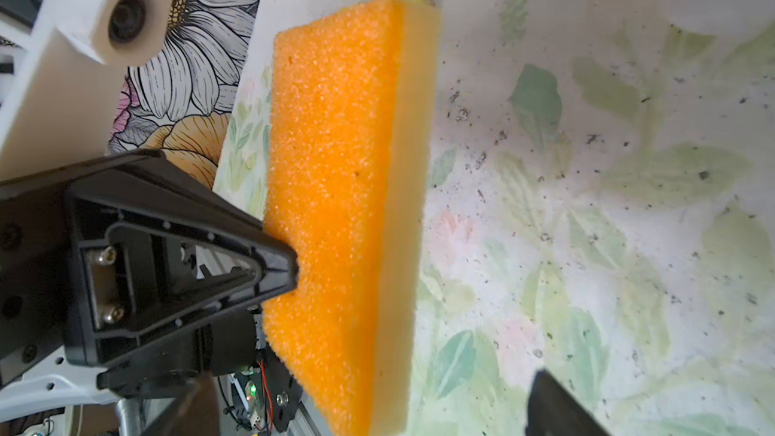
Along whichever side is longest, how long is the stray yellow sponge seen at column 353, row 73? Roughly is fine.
I'd put the stray yellow sponge seen at column 353, row 73 at 120 millimeters.
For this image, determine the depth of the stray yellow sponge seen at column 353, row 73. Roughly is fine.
The depth is 121 millimeters.
